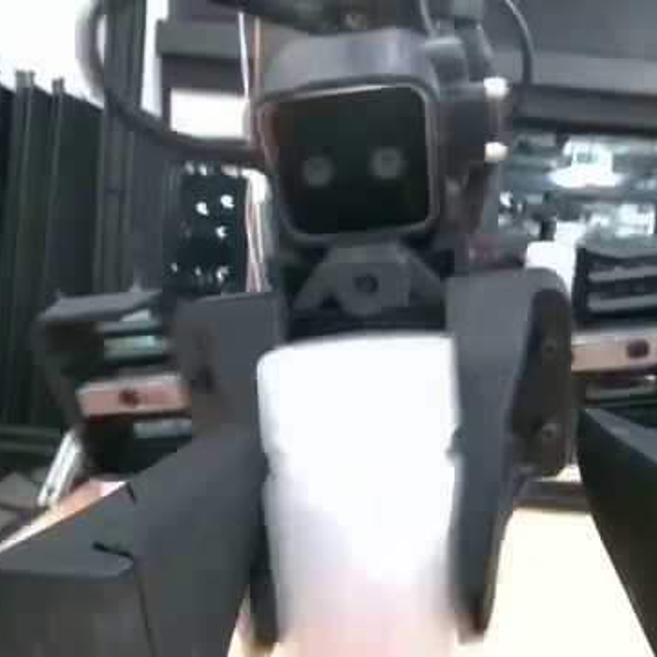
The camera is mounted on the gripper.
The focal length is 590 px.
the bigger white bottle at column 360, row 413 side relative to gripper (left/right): left
